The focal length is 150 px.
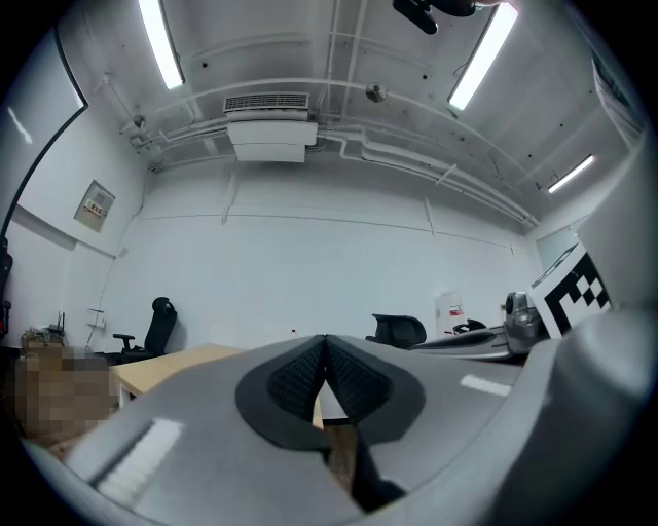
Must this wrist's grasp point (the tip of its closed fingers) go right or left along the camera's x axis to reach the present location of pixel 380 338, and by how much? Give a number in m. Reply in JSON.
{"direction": "right", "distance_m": 0.315}

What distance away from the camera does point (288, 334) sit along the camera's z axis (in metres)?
1.332

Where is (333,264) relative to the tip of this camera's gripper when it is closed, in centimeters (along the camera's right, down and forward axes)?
(6.1, -1.4, 149.0)

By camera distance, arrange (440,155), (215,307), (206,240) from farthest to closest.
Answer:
(440,155) > (206,240) > (215,307)

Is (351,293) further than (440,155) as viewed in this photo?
No

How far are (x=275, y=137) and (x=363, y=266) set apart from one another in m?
1.758

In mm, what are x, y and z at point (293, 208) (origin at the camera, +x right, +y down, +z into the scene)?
(-393, -623, 1751)

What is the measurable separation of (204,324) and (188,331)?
0.215m

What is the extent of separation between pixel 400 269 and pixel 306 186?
61.25 inches

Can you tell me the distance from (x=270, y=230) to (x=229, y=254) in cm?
50.9

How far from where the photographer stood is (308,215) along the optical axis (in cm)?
174.6

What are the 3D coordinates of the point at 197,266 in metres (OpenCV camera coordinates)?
(-1.392, 0.063, 1.394)

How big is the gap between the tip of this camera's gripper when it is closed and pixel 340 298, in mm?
1432

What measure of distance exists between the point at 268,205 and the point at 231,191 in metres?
0.549

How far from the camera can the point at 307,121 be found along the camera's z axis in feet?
4.306

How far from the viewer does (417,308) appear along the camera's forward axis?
5.150 ft

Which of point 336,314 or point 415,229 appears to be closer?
point 336,314

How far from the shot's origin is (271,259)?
1.531 meters

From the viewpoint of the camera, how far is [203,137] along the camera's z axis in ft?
4.618

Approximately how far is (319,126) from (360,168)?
92.5cm

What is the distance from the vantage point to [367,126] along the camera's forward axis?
1552 mm

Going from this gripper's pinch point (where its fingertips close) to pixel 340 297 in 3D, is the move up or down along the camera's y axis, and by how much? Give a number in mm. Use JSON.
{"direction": "down", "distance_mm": 310}

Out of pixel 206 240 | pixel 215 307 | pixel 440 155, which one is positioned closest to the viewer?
pixel 215 307

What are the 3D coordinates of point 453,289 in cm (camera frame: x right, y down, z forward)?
(168.7, 37.9, 171.1)

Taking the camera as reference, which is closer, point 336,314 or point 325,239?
point 336,314

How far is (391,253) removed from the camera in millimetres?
1732

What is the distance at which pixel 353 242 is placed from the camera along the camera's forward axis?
1.708 meters
